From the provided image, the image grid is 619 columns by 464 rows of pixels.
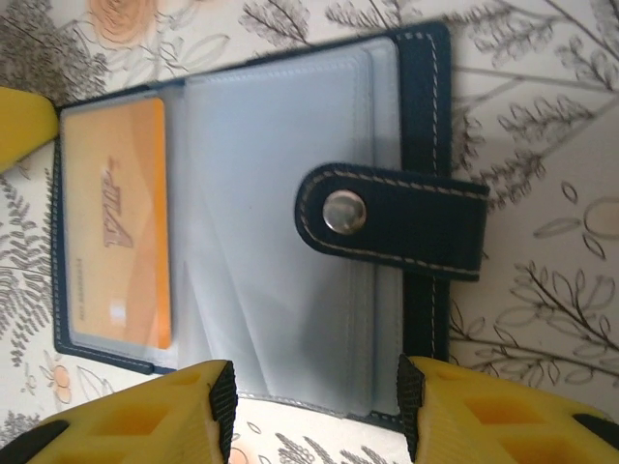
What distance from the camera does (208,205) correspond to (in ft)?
0.399

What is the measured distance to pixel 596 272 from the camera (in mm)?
83

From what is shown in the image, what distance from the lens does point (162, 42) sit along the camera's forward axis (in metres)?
0.134

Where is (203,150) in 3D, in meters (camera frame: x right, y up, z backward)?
(-0.035, 0.026, -0.121)

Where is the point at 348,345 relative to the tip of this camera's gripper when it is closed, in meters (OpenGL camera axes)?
(0.009, 0.004, -0.011)

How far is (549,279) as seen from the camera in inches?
3.43

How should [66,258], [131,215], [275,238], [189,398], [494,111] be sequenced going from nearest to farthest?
[189,398] → [494,111] → [275,238] → [131,215] → [66,258]

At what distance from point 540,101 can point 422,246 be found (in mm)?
43

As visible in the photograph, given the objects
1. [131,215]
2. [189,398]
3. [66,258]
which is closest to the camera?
[189,398]

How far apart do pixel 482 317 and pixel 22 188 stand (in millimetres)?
201

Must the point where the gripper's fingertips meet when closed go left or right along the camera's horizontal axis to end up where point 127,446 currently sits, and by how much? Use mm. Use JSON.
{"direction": "left", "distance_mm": 29}

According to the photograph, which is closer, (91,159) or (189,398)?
(189,398)

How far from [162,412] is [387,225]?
0.194ft

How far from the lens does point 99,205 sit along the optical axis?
14.9cm

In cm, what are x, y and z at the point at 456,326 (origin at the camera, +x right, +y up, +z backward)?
(3.7, -2.4, -9.7)

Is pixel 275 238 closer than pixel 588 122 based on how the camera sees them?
No

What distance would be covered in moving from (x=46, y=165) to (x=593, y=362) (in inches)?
8.22

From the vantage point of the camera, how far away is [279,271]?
11.2 cm

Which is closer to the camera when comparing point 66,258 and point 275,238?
point 275,238

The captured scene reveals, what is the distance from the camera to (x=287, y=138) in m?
0.108

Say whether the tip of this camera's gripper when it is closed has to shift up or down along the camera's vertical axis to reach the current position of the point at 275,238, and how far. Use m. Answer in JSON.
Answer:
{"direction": "up", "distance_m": 0.034}

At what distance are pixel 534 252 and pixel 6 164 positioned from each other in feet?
0.561

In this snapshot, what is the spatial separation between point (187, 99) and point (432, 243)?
0.092 meters

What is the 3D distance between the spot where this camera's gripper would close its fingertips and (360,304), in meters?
0.022

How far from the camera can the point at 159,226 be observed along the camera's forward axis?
0.441 ft

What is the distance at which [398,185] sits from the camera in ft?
0.280

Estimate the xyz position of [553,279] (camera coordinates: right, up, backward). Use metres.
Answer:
(0.056, -0.011, -0.087)
